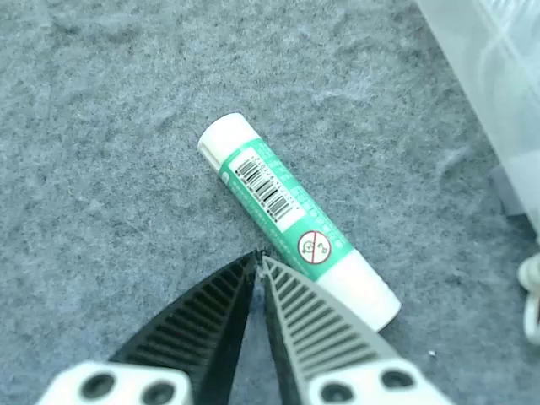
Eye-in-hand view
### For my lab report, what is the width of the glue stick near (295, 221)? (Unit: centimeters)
1.9 cm

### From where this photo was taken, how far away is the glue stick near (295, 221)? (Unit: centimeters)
11.8 cm

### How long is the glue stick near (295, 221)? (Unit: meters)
0.084 m

